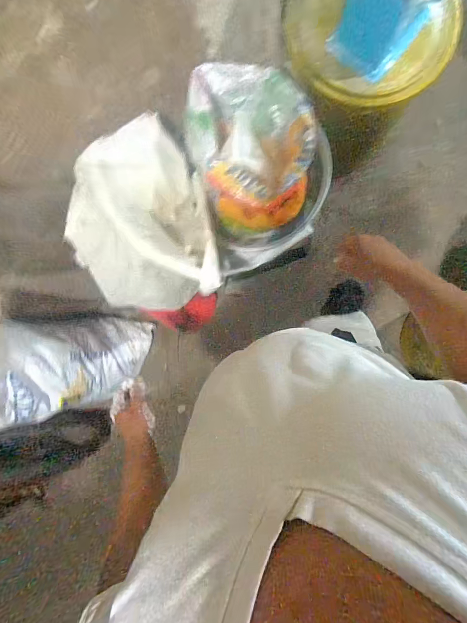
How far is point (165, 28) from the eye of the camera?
0.63m

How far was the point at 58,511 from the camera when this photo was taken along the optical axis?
3.947ft

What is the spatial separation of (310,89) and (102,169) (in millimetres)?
620

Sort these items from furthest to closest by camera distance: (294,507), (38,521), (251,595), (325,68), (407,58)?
(38,521) > (325,68) > (407,58) > (294,507) > (251,595)

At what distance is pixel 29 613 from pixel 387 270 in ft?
5.59

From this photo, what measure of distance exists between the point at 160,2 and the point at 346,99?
53.3 cm

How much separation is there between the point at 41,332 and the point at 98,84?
25.73 inches

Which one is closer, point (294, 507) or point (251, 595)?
point (251, 595)

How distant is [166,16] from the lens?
61.3 cm

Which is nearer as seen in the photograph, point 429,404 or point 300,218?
point 429,404

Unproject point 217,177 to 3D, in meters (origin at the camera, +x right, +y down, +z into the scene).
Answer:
(-0.029, -0.263, 0.643)

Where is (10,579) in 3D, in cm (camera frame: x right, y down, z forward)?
(-78.0, 94.3, 118.8)

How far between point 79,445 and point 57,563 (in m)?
0.49

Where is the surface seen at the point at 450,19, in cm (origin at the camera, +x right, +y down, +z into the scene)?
(54.8, -73.6, 78.6)

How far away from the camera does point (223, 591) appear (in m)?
0.18

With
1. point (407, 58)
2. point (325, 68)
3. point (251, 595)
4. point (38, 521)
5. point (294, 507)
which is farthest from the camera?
point (38, 521)

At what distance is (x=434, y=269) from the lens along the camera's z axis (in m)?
1.32

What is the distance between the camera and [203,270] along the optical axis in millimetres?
663

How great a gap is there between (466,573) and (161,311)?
1.06 metres

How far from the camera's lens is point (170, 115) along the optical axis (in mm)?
773

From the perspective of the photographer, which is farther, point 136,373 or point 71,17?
point 136,373

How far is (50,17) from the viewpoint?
512 mm

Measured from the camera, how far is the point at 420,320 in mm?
932
